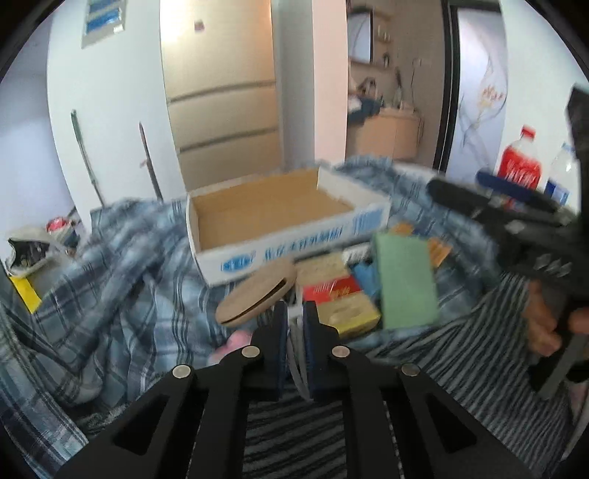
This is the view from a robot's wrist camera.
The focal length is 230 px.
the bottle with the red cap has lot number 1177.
Question: How much farther off is the empty cardboard box @ (291,245) than the striped cloth @ (295,434)?
Answer: 131 millimetres.

Question: Could you estimate how far the tan round pouch @ (258,294) is from the camera?
Answer: 170 millimetres.

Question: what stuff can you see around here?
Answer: open box, plaid and striped cloth, tan oval item, green item, bottles

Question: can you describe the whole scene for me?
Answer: it's an indoor room with a pile of rumpled plaid and striped fabric in front. an open box and a clutter of small items sit on the fabric, and black gripper parts poke in from the bottom. a hand is holding some dark equipment on the right, with bottles and a doorway behind.

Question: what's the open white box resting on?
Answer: the open white box is resting on the plaid cloth.

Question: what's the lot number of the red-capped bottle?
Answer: 1177

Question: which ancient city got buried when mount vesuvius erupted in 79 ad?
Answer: pompeii was buried by that eruption, along with nearby herculaneum.

Question: please estimate depth for point (342,383)
Answer: 63 millimetres.

